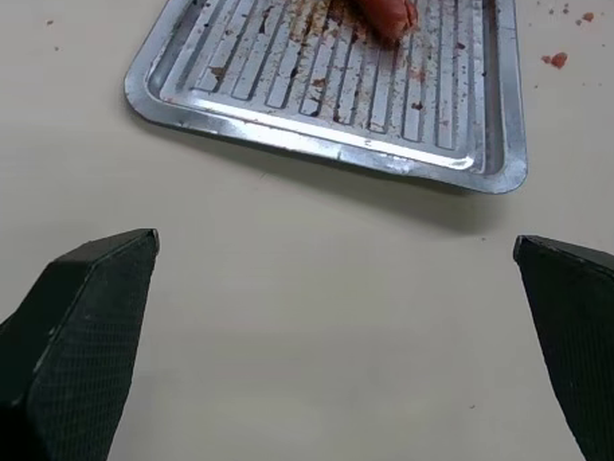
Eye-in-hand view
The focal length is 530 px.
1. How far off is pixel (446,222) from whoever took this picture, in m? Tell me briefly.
0.18 m or so.
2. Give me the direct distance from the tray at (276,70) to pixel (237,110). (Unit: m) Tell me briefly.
roughly 0.03 m
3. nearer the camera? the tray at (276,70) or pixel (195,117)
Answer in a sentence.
Pixel (195,117) is in front.
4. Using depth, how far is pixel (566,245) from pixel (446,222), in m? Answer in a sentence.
My estimate is 0.09 m.
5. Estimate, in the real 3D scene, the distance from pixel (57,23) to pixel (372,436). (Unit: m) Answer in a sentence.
It comes to 0.17 m.
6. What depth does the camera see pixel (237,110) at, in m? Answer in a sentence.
The camera is 0.18 m from pixel (237,110).
